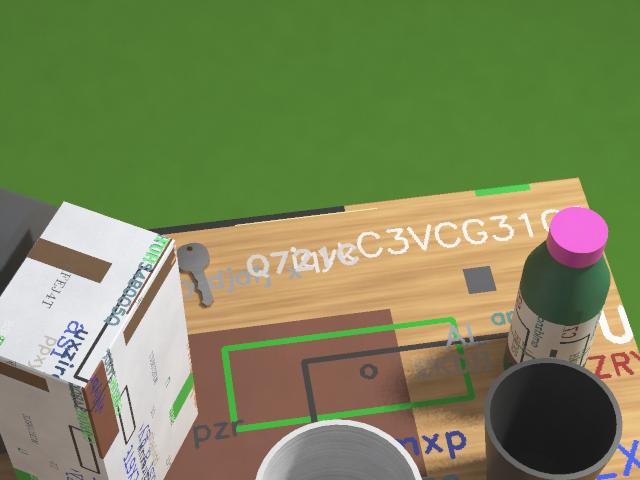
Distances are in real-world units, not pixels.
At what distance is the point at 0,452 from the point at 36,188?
1.186m

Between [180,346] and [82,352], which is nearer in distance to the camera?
[82,352]

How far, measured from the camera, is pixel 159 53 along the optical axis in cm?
207.8

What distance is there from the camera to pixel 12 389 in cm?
63.6

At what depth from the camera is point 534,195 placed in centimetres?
89.1

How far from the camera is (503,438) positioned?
29.67 inches

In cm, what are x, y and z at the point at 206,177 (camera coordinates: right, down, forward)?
(-16.1, -8.9, 193.5)

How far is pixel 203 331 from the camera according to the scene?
0.827 m

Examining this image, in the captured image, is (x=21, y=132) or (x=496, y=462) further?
(x=21, y=132)

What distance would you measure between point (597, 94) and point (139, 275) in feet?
4.918

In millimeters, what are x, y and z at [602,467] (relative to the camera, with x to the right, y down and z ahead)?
(142, 114, 685)

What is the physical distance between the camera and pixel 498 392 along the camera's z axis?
28.07 inches

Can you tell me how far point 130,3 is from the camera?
2.141m

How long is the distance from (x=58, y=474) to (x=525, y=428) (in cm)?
25.6

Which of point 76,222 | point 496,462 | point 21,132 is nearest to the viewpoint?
point 76,222

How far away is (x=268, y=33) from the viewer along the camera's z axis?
6.905ft

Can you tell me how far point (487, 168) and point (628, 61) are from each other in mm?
313
